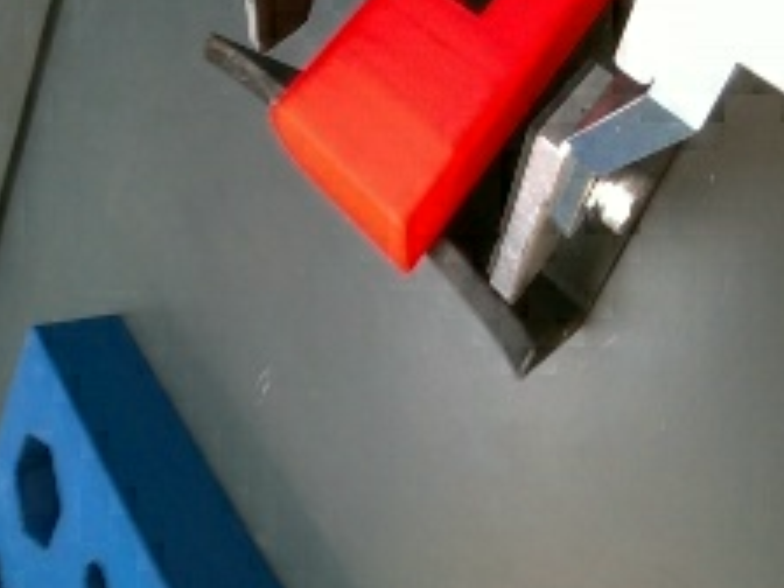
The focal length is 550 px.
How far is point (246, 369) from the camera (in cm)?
26.3
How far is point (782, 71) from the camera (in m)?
0.06
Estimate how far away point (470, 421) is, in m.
0.20
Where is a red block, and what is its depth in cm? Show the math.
Pixel: (400, 117)
Endpoints: (367, 4), (512, 131)
Size in pixels = √((512 − 367)² + (131 − 4)²) = 193 px
Actual size ≈ 5.0 cm
Depth = focal length × actual size ÷ size in pixels = 550 × 5.0 ÷ 193 = 14.2 cm
